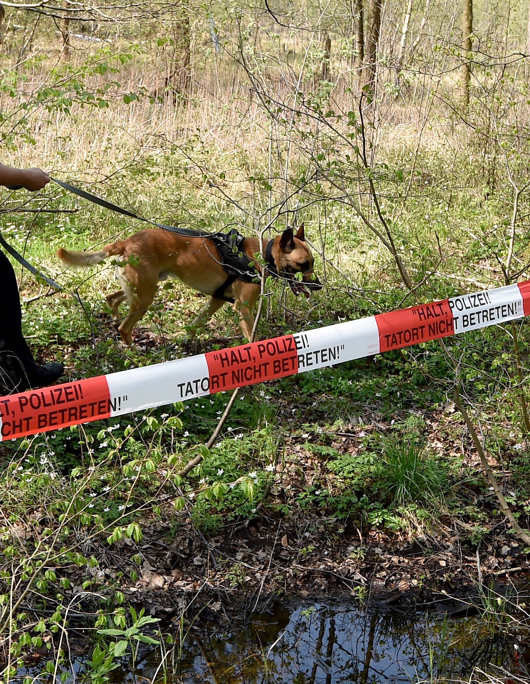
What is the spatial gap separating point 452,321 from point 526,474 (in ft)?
4.27

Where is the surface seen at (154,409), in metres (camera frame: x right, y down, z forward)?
(-0.77, 0.47, 4.86)

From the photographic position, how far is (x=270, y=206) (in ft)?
15.7

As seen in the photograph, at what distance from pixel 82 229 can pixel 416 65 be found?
4.70 metres

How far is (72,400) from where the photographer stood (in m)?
3.09

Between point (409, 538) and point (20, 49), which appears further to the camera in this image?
point (20, 49)

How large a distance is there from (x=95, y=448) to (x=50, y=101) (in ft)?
7.33

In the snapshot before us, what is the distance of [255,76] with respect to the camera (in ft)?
16.8

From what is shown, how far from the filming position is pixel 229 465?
4.27 meters

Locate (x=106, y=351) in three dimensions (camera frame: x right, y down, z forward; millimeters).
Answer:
(-1169, 67, 5120)

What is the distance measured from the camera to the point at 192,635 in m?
3.33

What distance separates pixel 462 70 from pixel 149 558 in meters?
11.8

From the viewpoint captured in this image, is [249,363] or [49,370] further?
[49,370]

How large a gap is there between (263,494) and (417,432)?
1.25 m

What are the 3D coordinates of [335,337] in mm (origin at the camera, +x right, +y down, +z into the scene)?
(377, -24, 3748)

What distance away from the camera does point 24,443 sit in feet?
12.5

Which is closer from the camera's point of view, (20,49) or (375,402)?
(375,402)

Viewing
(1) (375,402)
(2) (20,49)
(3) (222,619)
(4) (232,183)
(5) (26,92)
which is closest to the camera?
(3) (222,619)

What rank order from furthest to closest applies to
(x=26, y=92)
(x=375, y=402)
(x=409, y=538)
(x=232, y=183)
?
1. (x=232, y=183)
2. (x=26, y=92)
3. (x=375, y=402)
4. (x=409, y=538)

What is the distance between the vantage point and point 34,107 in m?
7.21

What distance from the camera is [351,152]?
865 centimetres

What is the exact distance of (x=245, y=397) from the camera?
502 cm

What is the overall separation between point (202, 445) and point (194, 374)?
79 cm
